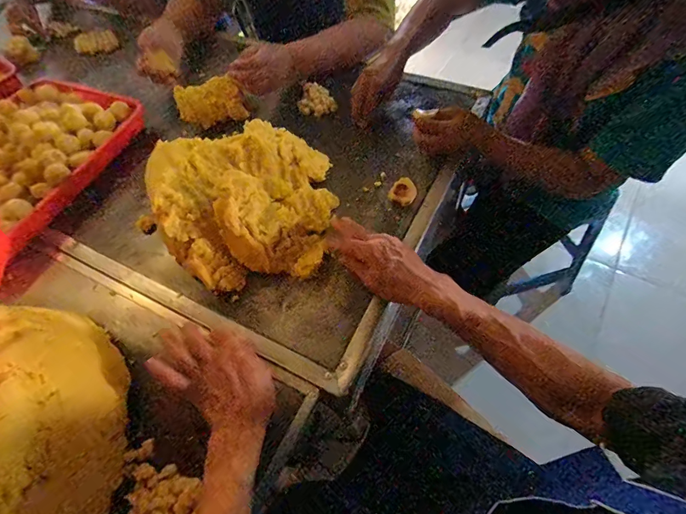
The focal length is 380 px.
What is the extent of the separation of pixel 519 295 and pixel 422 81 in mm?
856

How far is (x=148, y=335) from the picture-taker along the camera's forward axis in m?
0.525

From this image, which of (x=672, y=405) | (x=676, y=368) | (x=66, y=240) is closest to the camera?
(x=672, y=405)

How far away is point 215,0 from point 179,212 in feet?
2.318

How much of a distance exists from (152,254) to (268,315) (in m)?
0.217

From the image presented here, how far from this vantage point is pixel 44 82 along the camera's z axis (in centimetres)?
77.8

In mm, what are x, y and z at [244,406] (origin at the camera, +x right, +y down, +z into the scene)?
(-108, 165, 432)

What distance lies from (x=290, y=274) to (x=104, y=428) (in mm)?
268

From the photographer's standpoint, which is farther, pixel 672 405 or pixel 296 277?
pixel 296 277

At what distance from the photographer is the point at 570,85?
0.653 m

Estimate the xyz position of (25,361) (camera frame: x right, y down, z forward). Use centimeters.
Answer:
(-31.5, 10.3, 39.4)

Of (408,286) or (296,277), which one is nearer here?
(408,286)

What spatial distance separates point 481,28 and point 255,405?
54.94 inches

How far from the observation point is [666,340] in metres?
1.366

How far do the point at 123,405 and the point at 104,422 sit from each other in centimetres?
3.5

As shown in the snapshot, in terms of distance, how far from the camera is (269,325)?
51.5 centimetres

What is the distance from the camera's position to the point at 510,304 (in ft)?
4.273

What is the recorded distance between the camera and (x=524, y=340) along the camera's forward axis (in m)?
0.434

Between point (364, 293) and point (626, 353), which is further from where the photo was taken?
point (626, 353)

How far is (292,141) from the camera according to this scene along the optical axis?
62.2cm

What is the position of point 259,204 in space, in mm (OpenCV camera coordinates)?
(-119, -75, 549)

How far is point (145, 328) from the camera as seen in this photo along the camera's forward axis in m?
0.531

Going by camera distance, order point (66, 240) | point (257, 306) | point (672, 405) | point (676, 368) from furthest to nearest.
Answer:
point (676, 368)
point (66, 240)
point (257, 306)
point (672, 405)
